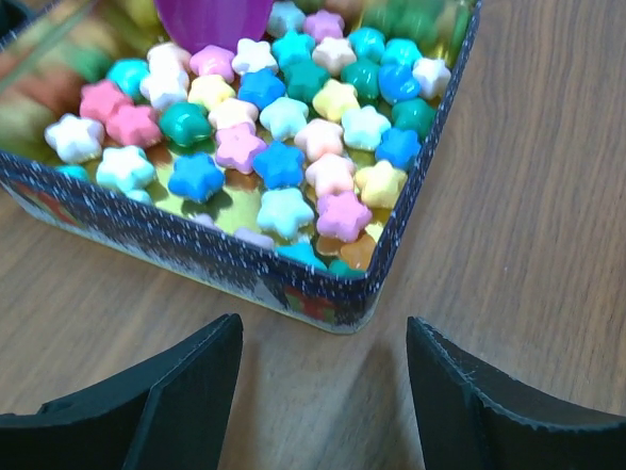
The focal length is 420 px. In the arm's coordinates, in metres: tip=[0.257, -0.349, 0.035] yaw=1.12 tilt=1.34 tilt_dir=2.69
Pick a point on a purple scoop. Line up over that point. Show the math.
Purple scoop: at (197, 23)
Spot straight below the gripper: (324, 327)
Error right in the picture ~ -0.069 m
Error up in the picture ~ 0.159 m
Picture right, in the arm's axes = (cos(yaw), sin(yaw)) = (cos(1.12), sin(1.12)) = (0.436, 0.900)
Picture up, in the arm's axes = (-sin(yaw), cos(yaw)) = (-0.900, 0.436)
Move = error right * picture right + error up * picture up = -0.069 * (0.436, 0.900) + 0.159 * (-0.900, 0.436) = (-0.173, 0.007) m
Target = tip + move = (0.257, -0.349) + (-0.173, 0.007) = (0.084, -0.342) m
Length of the move = sqrt((-0.173)**2 + 0.007**2) = 0.173 m
Lined up to begin with (within 0.02 m)? 0.173 >= 0.02, so no
